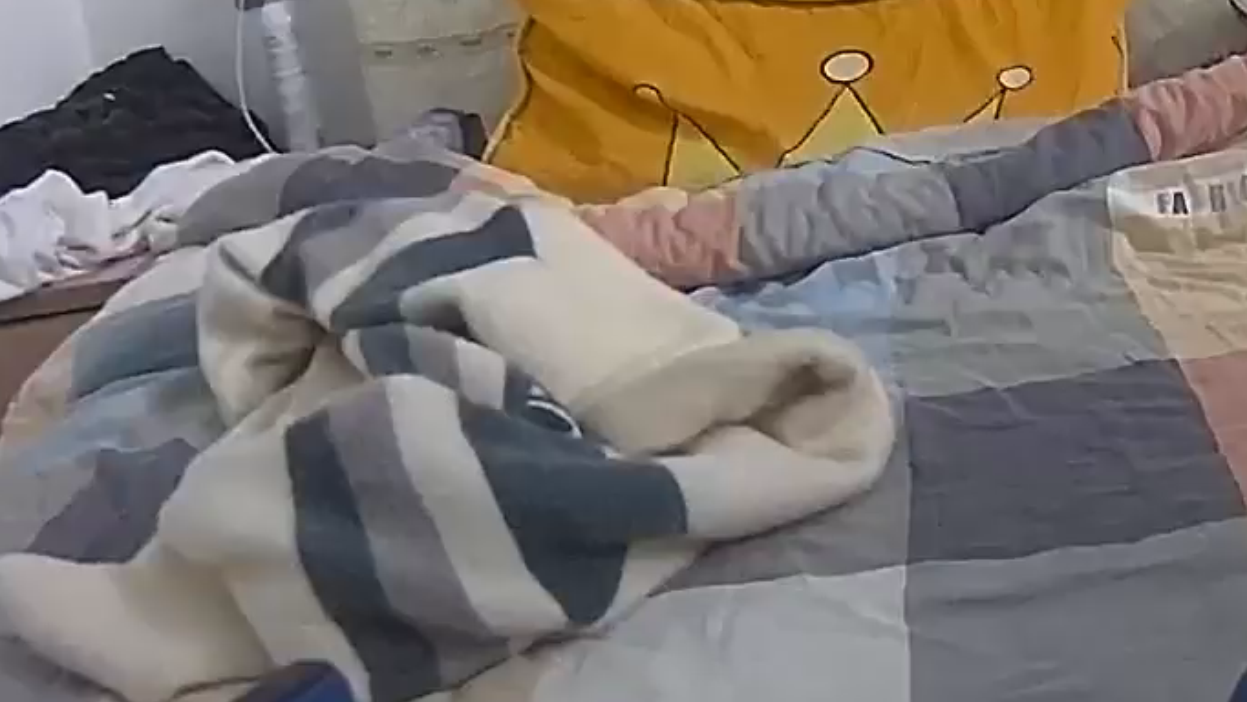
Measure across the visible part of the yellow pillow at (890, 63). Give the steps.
Actual span ≈ 61.4 cm
Endpoints: (520, 71), (1125, 58)
Apparent span = √((1125 - 520)² + (71 - 58)²) = 605 px
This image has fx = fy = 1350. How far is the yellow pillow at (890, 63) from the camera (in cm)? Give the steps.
Distance = focal length · actual span / apparent span = 1350 · 61.4 / 605 = 137.0 cm
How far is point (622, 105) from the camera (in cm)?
130.4
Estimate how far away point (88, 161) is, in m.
1.452
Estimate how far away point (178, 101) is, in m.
1.619
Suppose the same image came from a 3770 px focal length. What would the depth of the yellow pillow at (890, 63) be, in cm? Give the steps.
Distance = focal length · actual span / apparent span = 3770 · 61.4 / 605 = 382.6 cm
